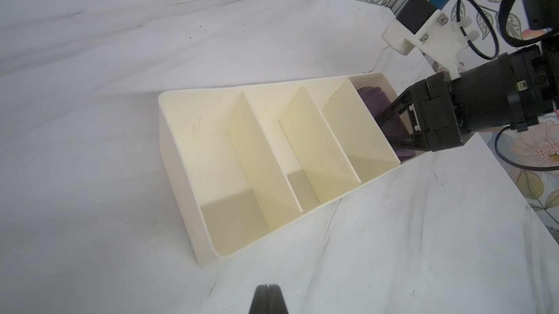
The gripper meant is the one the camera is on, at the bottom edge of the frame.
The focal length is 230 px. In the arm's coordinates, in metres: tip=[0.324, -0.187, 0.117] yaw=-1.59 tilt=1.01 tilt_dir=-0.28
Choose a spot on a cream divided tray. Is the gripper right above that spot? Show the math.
Cream divided tray: pixel (266, 150)
Going straight down, the gripper lands at: (215, 302)
Offset right in the image: about 0.020 m
Offset up in the image: about 0.106 m
Image right, in the arm's axes = (cos(yaw), sin(yaw)) = (cos(-1.59), sin(-1.59)) = (-0.019, -1.000)
Image up, in the arm's axes = (-sin(yaw), cos(yaw)) = (1.000, -0.019)
Move = offset right * image right + offset up * image up = 0.020 * (-0.019, -1.000) + 0.106 * (1.000, -0.019) = (0.106, -0.022) m
Target = tip + move = (0.324, -0.187) + (0.106, -0.022) = (0.430, -0.209) m
Length of the move = sqrt(0.106^2 + (-0.022)^2) = 0.108 m
Lined up (within 0.02 m)? 0.108 >= 0.02, so no
